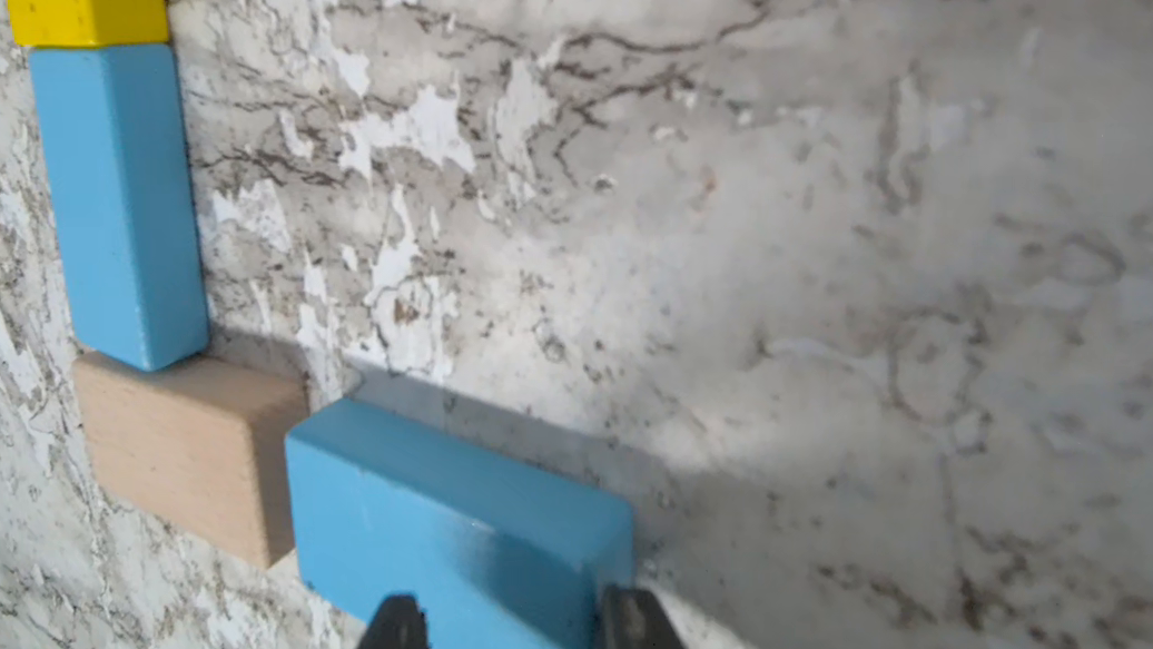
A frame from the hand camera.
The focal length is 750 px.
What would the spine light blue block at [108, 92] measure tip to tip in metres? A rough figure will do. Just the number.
0.06
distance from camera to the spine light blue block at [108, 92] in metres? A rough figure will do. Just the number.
0.13
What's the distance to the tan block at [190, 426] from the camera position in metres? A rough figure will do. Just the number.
0.14
